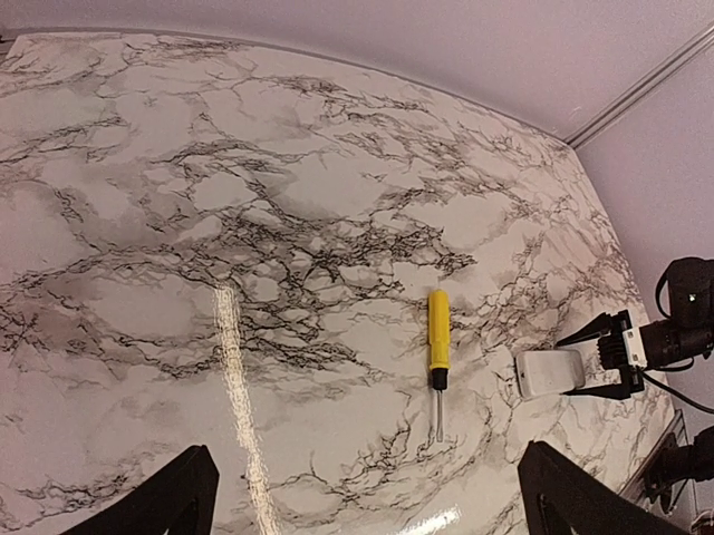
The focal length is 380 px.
Check which of the table at [223, 167] and pixel [131, 169] is farther from the camera. Answer: table at [223, 167]
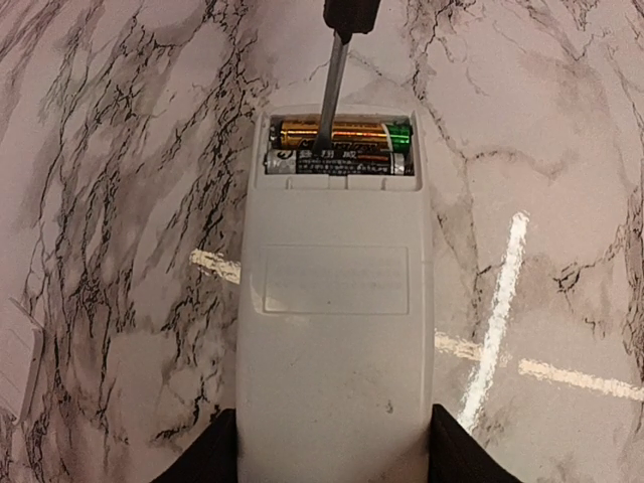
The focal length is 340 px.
Check which of pixel [547, 52] and the white remote control at [337, 332] is farther from the camera. Answer: pixel [547, 52]
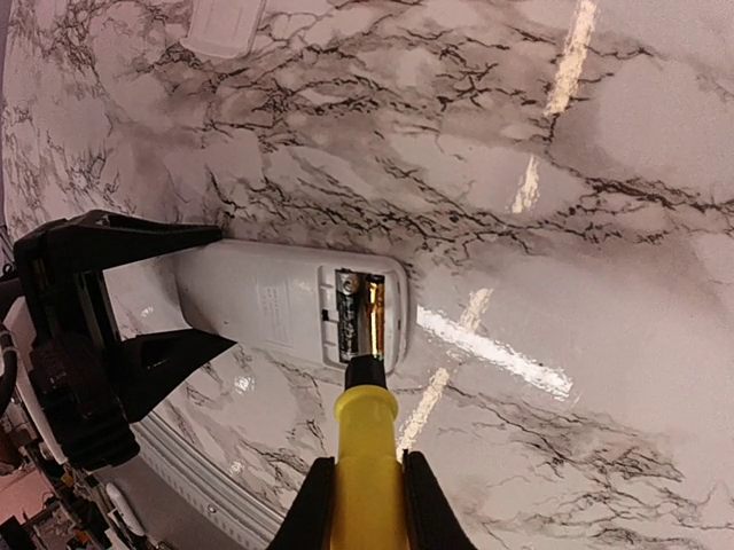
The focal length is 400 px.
Check which of pixel [676, 403] and the yellow-handled screwdriver at [365, 458] is farther from the camera. Answer: pixel [676, 403]
